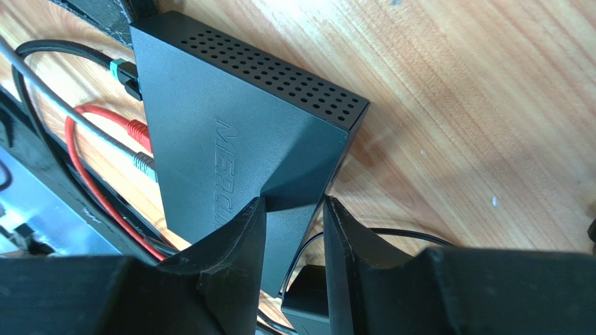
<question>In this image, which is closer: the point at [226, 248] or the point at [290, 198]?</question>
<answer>point at [226, 248]</answer>
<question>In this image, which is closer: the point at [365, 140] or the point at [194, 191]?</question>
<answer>point at [365, 140]</answer>
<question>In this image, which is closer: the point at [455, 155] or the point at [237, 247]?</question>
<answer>point at [237, 247]</answer>
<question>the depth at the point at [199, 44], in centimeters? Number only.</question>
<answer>12.1</answer>
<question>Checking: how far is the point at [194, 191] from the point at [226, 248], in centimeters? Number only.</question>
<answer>10.2</answer>
